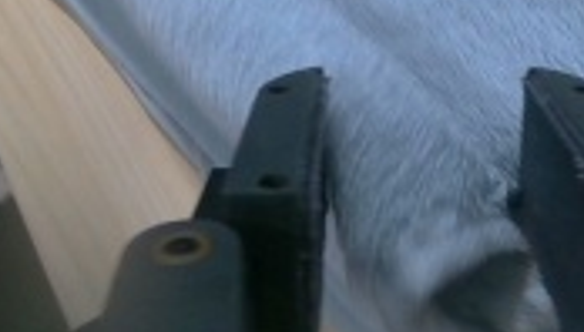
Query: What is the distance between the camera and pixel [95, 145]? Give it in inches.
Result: 8.9in
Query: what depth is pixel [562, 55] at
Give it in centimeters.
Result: 15.6cm
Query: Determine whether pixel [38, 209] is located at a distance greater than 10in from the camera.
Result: no
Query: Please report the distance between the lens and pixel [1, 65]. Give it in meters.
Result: 0.270m
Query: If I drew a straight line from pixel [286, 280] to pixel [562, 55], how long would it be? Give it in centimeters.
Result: 10.6cm
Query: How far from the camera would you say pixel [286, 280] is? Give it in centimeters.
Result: 7.7cm
